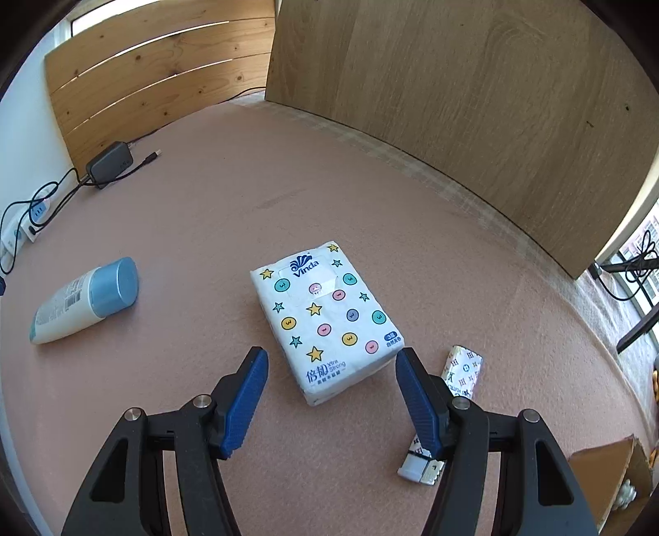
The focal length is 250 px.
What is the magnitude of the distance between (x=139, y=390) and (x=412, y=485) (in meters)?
0.167

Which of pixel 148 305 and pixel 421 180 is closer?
pixel 148 305

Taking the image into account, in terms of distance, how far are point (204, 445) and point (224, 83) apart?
55.5cm

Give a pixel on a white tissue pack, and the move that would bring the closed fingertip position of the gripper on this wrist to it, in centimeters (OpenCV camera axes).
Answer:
(325, 322), offset (-0.4, -2.0, -1.1)

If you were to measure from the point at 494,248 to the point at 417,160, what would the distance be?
0.141m

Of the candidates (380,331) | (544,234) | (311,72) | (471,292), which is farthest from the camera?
(311,72)

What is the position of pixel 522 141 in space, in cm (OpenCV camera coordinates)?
(19.0, -14.4, 16.7)

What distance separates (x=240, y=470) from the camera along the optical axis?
100 millimetres

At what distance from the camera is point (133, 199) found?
20.6cm

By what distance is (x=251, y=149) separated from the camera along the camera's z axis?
25.5 centimetres

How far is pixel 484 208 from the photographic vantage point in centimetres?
22.6

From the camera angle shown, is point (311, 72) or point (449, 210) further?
point (311, 72)

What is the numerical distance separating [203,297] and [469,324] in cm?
17.8

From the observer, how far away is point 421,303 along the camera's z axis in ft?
0.523

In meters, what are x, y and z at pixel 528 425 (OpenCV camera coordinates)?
(0.064, 0.045, 0.054)

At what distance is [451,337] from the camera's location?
0.484 feet

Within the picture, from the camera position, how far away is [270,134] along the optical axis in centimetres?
27.8

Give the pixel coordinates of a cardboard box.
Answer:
[609, 483]

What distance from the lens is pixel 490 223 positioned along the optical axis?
213 millimetres
